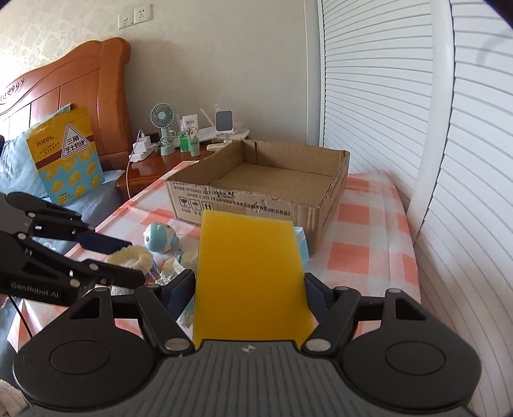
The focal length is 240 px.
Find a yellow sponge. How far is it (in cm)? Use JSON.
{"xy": [250, 272], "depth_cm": 12.7}
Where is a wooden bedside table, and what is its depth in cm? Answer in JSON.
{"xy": [153, 166], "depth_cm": 81.0}
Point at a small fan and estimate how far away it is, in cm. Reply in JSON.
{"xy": [163, 117], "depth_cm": 84.0}
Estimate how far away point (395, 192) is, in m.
0.442
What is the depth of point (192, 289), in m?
0.123
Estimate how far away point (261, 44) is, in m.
0.834
